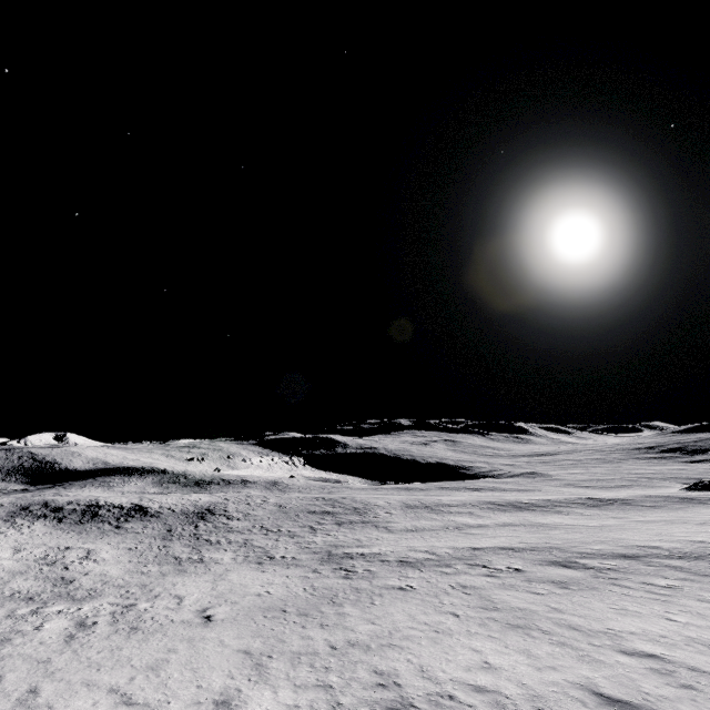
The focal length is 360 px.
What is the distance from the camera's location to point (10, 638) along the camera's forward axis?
42.9 feet

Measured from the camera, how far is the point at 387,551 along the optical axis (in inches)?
987

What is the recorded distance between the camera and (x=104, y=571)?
81.1 ft

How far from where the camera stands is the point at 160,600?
17.4 metres

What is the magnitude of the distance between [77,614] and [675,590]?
2488cm

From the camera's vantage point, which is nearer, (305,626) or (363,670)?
(363,670)

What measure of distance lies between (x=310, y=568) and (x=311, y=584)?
4025 mm

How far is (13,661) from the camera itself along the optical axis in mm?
10859

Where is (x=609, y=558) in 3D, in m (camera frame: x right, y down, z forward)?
(13.34, 10.66, 18.59)

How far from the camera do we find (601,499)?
49.3 meters

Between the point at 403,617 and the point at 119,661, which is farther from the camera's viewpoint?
the point at 403,617

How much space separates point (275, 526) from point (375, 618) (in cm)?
2918

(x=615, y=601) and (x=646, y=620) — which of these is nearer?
(x=646, y=620)

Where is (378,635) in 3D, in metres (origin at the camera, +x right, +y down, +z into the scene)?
(0.75, 8.77, 11.11)

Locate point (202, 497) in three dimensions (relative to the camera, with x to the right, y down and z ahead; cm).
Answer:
(-2370, 2215, 5516)

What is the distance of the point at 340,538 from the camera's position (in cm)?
3206

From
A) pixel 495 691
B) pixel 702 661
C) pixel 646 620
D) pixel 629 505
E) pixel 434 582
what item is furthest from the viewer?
pixel 629 505

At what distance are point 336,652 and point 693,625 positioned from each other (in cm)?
1049

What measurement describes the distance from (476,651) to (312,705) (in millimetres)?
4666

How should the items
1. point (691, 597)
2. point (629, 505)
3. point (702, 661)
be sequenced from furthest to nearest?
point (629, 505), point (691, 597), point (702, 661)

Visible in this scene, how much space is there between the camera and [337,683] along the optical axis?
8453mm

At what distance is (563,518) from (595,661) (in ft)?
116

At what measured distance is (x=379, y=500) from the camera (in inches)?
2142
